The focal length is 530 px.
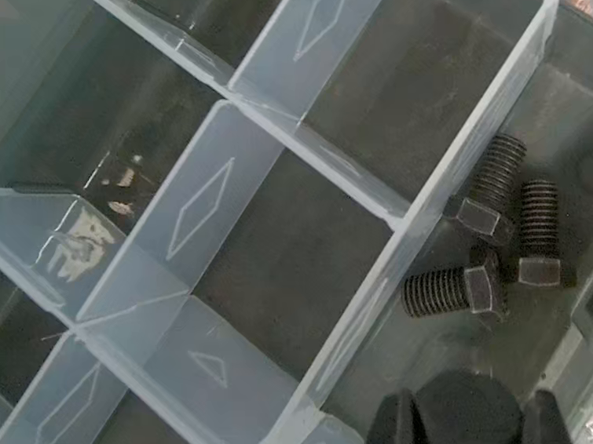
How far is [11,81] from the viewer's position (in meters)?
0.265

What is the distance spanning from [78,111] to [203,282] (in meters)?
0.073

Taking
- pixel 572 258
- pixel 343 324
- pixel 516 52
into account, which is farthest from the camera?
pixel 572 258

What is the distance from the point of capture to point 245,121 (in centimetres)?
17.5

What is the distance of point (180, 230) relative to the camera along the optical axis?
7.43 inches

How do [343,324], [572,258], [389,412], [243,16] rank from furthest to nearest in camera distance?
[243,16]
[572,258]
[343,324]
[389,412]

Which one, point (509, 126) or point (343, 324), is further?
point (509, 126)

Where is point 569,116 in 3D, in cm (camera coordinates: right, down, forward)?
(9.6, -3.4, 16.8)

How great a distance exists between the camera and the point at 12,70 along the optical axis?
26.5 centimetres

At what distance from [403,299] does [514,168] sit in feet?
0.187

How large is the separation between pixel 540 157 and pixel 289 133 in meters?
0.088

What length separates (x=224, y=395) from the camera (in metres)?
0.183

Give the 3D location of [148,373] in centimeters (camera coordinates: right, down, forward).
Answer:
(-3.7, 3.7, 17.5)

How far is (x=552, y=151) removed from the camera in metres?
0.172

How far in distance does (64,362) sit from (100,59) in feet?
0.310

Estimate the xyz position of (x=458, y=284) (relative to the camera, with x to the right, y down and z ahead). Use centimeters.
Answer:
(5.2, 2.0, 17.0)

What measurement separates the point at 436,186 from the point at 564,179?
6.6 cm

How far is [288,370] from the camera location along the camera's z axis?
213 mm

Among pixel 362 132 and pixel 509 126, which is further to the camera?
pixel 362 132

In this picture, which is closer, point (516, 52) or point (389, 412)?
point (389, 412)

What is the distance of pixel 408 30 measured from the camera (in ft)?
0.632

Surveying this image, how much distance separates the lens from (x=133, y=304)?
19.6 cm

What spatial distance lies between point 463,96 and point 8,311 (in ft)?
0.637
